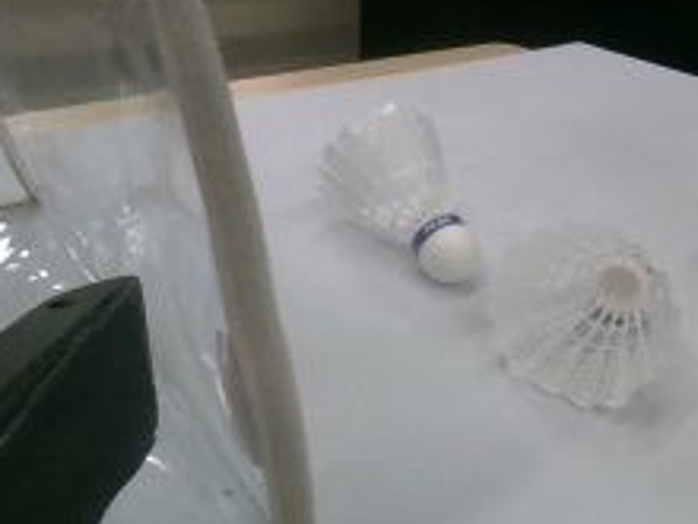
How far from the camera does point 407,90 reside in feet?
1.703

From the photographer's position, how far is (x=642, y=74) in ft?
1.932

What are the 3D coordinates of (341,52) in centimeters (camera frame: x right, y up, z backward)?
(-1.5, 45.9, -150.4)

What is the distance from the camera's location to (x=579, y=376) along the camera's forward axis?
0.780ft

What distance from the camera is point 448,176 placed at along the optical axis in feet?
1.256

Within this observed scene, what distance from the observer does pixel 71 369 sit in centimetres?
6.8

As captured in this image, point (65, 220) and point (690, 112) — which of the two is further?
point (690, 112)

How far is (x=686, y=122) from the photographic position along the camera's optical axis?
48.7 centimetres

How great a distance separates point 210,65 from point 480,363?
0.531 ft

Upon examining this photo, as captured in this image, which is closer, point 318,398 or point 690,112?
point 318,398

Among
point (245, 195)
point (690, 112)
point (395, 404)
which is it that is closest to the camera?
point (245, 195)

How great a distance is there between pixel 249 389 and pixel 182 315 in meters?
0.120

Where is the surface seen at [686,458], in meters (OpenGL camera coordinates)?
(0.105, -0.061, -0.205)

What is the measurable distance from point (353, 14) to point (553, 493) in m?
1.421

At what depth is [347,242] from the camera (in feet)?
1.032

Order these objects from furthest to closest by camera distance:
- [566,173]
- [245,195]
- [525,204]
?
[566,173] > [525,204] > [245,195]

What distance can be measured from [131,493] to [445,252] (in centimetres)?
14.5

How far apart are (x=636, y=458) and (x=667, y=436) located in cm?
1.8

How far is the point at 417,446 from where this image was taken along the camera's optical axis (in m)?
0.208

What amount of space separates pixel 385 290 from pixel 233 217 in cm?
16.1

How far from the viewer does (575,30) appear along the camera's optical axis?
43.37 inches

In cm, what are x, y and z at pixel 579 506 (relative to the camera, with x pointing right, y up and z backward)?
(6.5, -6.9, -19.0)

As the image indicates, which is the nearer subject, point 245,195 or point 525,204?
point 245,195
